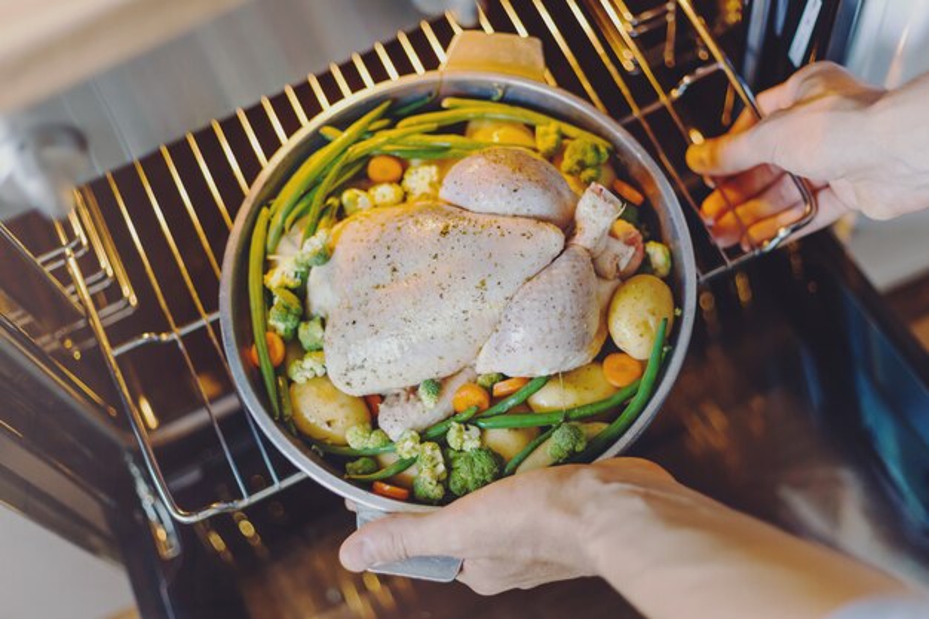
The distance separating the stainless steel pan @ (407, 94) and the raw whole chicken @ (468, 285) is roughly 6 inches.
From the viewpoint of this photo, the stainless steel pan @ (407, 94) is 35 inches away.
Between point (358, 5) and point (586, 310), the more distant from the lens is point (586, 310).
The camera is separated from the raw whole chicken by 32 inches.
